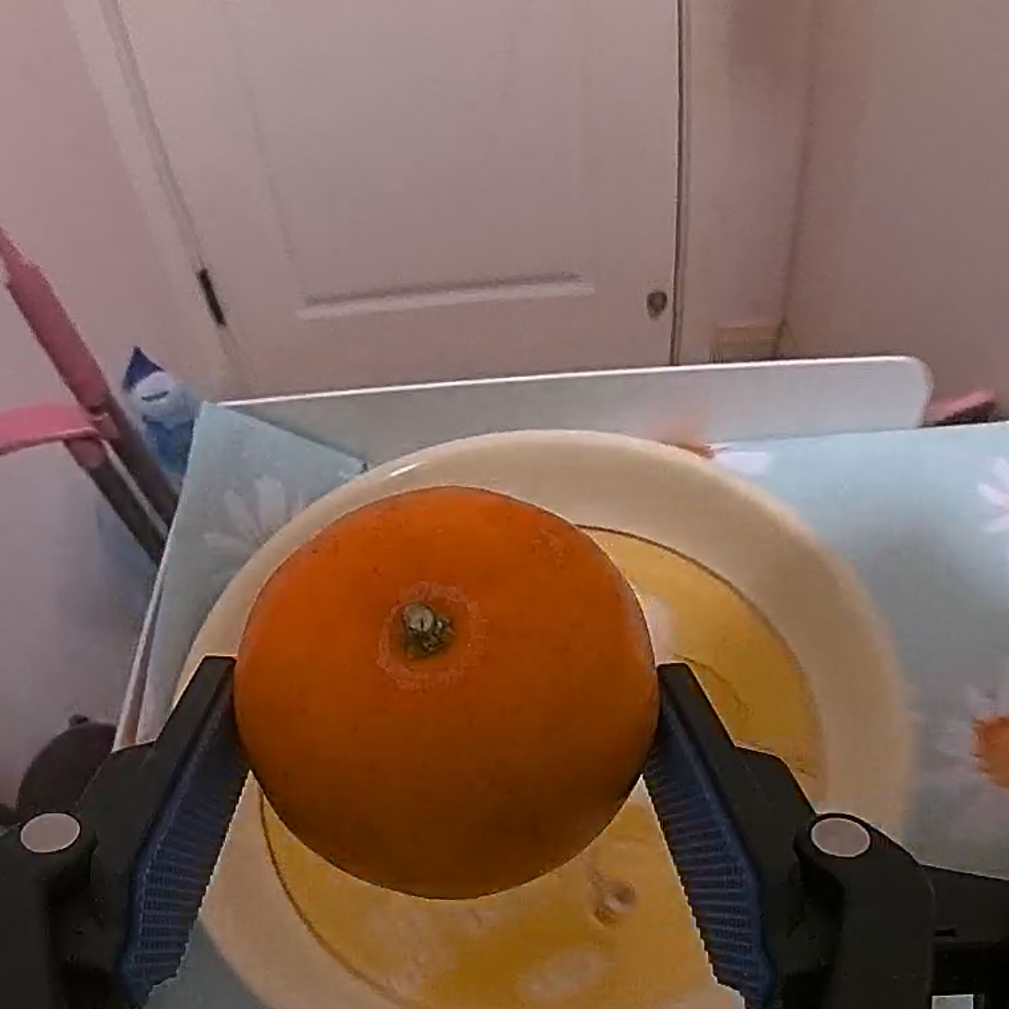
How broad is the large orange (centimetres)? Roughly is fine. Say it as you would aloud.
Five centimetres

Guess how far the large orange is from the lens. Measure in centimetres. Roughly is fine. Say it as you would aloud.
Eight centimetres

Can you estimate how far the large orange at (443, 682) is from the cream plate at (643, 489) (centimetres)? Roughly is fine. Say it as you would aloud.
Nineteen centimetres

